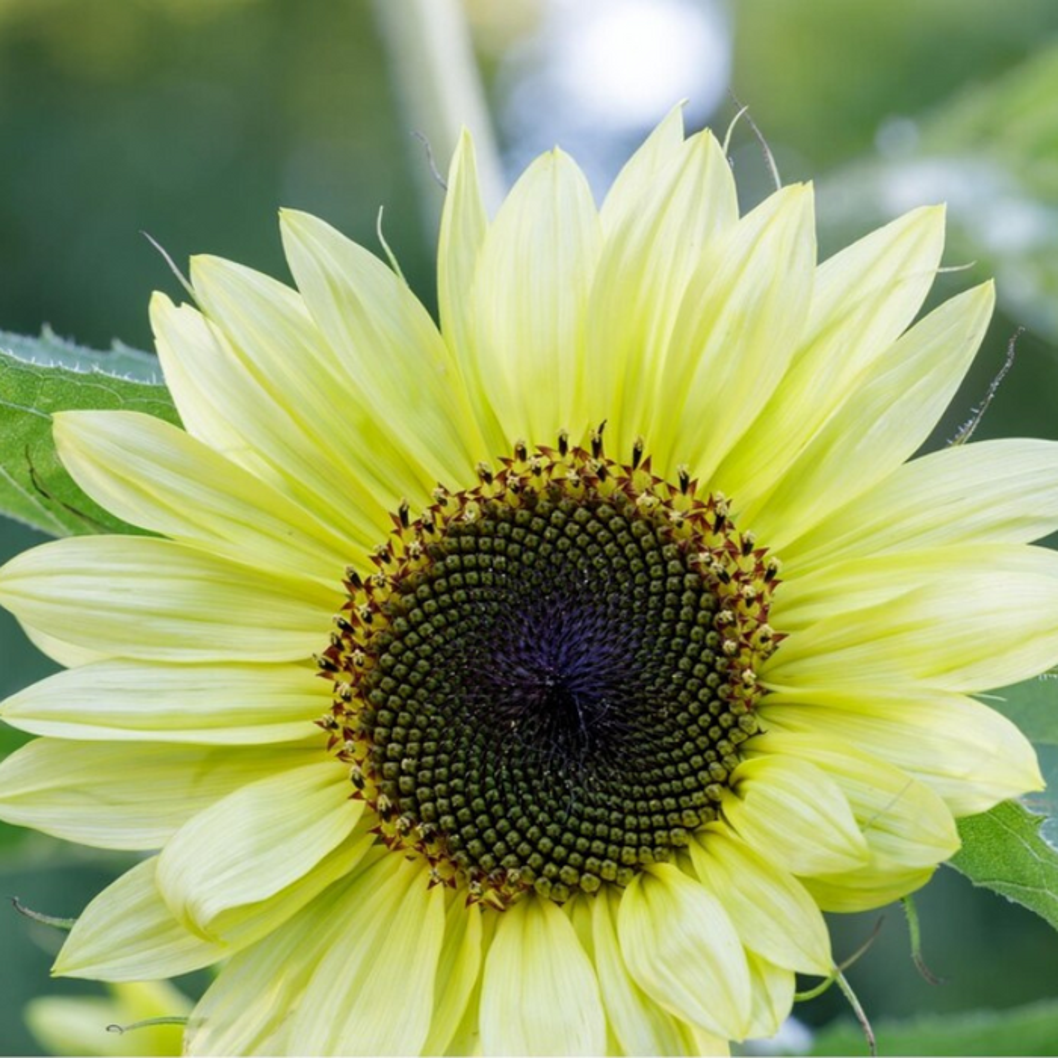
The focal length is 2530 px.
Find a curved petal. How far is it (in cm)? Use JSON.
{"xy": [650, 283], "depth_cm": 37.1}
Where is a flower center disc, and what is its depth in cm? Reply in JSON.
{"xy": [550, 673], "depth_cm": 38.3}
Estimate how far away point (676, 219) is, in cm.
36.7
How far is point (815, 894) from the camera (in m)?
0.347
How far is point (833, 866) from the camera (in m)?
0.340
